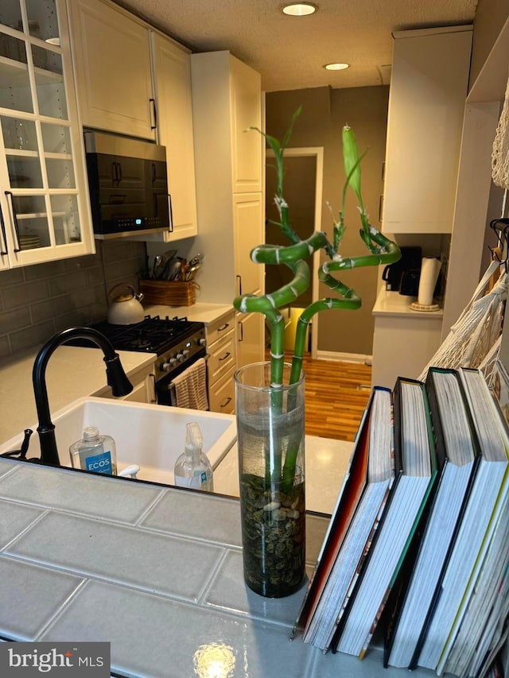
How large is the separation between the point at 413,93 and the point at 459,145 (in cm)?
39

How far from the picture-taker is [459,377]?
1.94 ft

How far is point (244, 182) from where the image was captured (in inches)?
128

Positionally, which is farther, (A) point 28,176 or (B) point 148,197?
(B) point 148,197

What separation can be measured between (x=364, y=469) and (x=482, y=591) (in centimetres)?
16

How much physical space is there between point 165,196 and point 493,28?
1726 mm

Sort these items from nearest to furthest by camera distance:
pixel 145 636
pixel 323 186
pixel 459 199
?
pixel 145 636 < pixel 459 199 < pixel 323 186

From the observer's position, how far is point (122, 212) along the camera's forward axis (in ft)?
7.72

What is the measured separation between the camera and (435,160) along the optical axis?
2.72 metres

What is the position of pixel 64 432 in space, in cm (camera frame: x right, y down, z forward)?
(-63, 31, 156)

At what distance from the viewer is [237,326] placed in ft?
10.9

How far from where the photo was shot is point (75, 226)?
212cm

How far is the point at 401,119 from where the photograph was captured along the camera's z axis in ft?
8.97

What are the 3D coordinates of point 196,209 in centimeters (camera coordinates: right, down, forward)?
(-39, -86, 313)

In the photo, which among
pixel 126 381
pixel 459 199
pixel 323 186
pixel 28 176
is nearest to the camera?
pixel 126 381

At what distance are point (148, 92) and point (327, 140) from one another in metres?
2.17

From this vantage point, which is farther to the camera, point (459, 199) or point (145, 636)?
point (459, 199)

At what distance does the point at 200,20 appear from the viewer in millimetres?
2422

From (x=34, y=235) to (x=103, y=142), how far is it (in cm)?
59

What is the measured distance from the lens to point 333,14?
234 cm

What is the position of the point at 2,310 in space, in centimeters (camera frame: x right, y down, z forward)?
(-115, -13, 214)

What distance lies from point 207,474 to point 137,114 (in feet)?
6.96
